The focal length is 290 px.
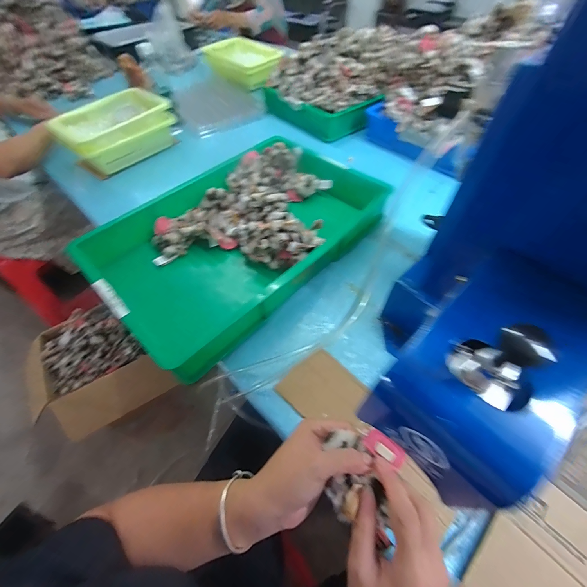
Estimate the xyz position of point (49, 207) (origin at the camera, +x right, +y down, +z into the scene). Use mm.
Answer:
(-874, -307, 1030)

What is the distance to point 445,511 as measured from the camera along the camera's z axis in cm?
34.3

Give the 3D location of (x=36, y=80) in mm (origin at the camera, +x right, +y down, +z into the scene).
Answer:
(-1024, -850, 1146)

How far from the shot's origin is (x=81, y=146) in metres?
0.72

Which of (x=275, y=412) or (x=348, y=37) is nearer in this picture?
(x=275, y=412)

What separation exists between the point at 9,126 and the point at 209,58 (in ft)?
2.68

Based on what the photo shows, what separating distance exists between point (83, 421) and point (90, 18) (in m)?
1.91

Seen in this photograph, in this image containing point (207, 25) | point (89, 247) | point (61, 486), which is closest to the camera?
point (89, 247)

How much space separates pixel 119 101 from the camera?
85.6cm

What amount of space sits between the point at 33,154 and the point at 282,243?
90.8cm

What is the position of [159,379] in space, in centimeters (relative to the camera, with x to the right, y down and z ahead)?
(-44.2, 28.2, 94.9)

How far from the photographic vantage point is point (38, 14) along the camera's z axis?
3.928ft

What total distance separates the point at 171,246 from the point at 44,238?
2.848 feet

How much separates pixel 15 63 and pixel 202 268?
4.625 feet

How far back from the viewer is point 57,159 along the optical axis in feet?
2.92

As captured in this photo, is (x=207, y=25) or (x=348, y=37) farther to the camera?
(x=207, y=25)

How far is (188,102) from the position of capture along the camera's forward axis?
1348 mm

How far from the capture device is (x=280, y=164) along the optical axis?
0.74m

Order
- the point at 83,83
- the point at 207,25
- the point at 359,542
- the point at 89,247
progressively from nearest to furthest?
the point at 359,542 < the point at 89,247 < the point at 83,83 < the point at 207,25

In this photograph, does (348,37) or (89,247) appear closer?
(89,247)

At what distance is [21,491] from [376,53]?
1.88m

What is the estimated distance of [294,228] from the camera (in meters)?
0.56

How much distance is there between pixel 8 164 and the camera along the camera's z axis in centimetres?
85.1
